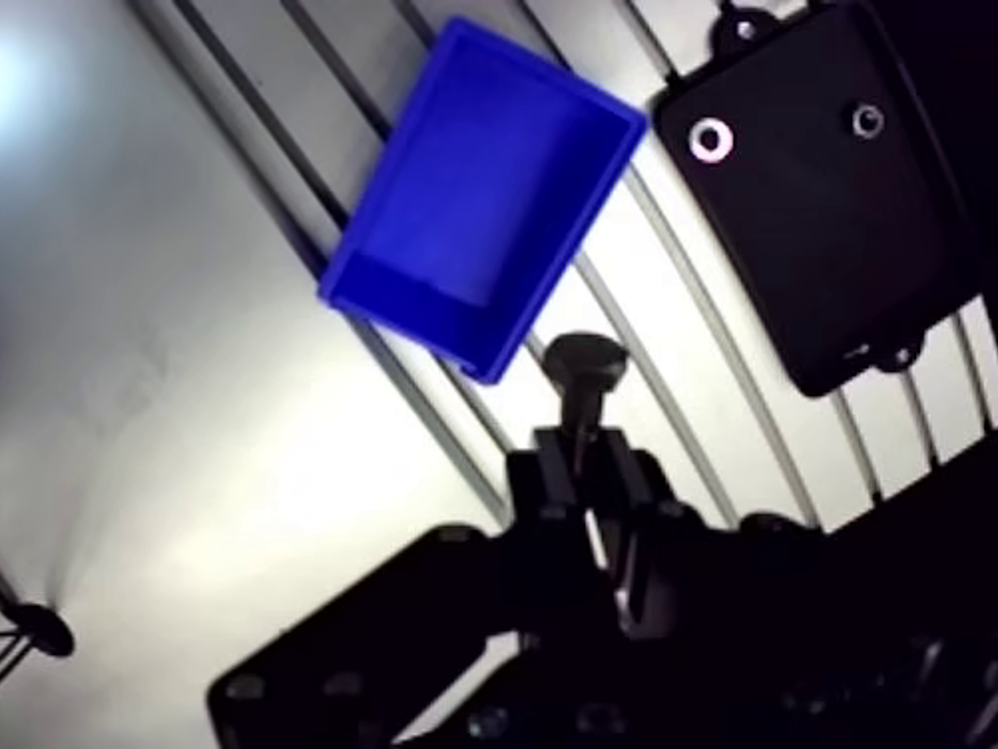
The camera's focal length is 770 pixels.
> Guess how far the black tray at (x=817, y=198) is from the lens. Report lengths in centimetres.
Approximately 39.4 centimetres.
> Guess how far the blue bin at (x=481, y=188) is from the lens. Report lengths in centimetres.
Approximately 41.6 centimetres.
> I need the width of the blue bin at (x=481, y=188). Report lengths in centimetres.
10.2 centimetres wide.
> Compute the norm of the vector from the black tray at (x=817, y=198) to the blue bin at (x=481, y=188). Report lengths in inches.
roughly 7.7 inches
